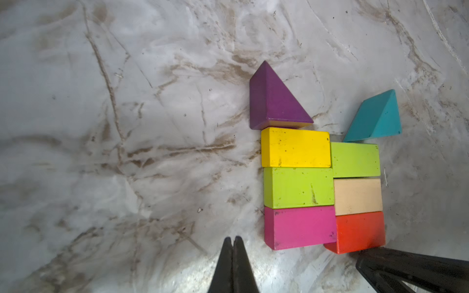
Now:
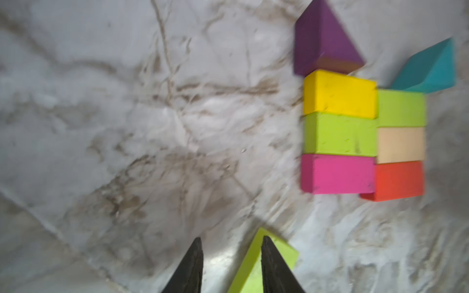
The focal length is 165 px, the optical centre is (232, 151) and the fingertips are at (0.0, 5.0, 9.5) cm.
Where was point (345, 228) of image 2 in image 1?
[310, 276]
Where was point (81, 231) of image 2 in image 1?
out of view
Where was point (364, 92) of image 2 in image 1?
[318, 143]
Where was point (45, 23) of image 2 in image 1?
out of view
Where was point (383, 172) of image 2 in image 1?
[342, 224]
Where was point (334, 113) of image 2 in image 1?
[289, 167]
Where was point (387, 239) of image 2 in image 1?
[354, 281]
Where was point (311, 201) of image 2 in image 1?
[273, 253]
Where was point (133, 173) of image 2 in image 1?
[77, 248]
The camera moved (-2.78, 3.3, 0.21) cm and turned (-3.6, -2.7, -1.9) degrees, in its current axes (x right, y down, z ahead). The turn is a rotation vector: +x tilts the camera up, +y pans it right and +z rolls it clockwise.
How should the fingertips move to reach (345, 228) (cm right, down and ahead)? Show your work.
Match in image 1: (310, 276)
Lens distortion: small
Without the rotation = (310, 276) rotated by (3.6, 2.7, 1.9) degrees = (312, 265)
Parallax in y = 265 - 228 = 37 px
Pixels from centre = 265 - 151 = 114 px
Depth = (focal length * move down - pixels from centre * move ahead) / parallax = (165 * 3.3 - 114 * 0.21) / 37 = (544.5 - 23.94) / 37 = 520.56 / 37 = 14.1 cm
Right of the camera ≈ 9.7 cm
Down from the camera ≈ 6.1 cm
Offset = (right, down, depth) - fingertips = (9.7, 6.1, 14.1) - (0.0, 5.0, 9.5) = (9.7, 1.1, 4.6) cm
Between the fingers? no
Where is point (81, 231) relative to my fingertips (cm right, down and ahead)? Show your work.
Match in image 1: out of view, so can't triangulate
Depth ≈ 9.8 cm
Right of the camera ≈ -9.0 cm
Down from the camera ≈ 4.4 cm
Offset = (right, down, depth) - fingertips = (-9.0, 4.4, 9.8) - (0.0, 5.0, 9.5) = (-9.0, -0.6, 0.3) cm
Between the fingers? no
